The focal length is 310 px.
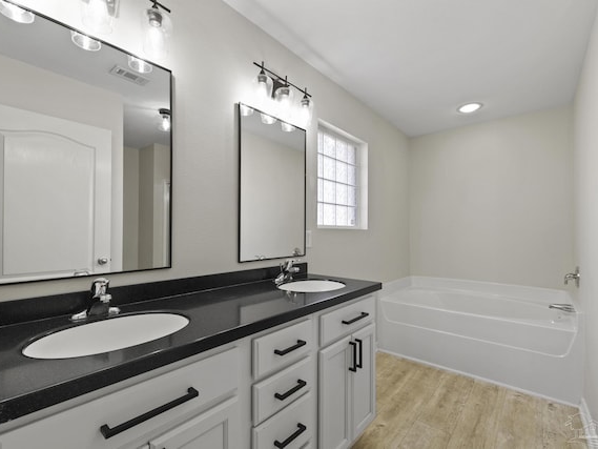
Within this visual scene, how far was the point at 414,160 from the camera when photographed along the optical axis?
396 centimetres

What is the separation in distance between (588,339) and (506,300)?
1.18 m

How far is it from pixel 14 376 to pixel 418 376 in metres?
2.67

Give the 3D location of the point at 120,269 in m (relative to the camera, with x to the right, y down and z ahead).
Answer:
(-0.72, 0.18, 1.24)

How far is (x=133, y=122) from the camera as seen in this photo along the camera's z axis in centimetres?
131

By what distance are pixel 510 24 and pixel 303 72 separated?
1.25 m

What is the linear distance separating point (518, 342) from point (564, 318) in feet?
1.68

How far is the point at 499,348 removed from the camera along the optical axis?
8.22ft

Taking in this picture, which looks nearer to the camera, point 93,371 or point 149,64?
point 93,371

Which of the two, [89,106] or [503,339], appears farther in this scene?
[503,339]

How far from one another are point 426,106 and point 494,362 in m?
2.28

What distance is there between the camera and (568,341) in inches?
90.1

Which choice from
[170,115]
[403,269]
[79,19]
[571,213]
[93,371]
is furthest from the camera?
[403,269]

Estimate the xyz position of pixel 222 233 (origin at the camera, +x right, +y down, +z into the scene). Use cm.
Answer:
(-41, 5, 166)

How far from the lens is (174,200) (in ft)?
4.74

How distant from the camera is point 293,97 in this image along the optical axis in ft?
7.01

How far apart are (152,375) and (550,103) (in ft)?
12.4

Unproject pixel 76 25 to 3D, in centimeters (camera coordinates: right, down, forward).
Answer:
(-83, -74, 114)

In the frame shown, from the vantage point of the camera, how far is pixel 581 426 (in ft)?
6.59

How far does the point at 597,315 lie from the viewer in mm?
1751

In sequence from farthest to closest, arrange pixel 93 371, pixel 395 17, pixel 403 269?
1. pixel 403 269
2. pixel 395 17
3. pixel 93 371

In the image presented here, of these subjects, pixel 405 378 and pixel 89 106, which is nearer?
pixel 89 106

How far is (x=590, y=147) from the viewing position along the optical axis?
2.04m
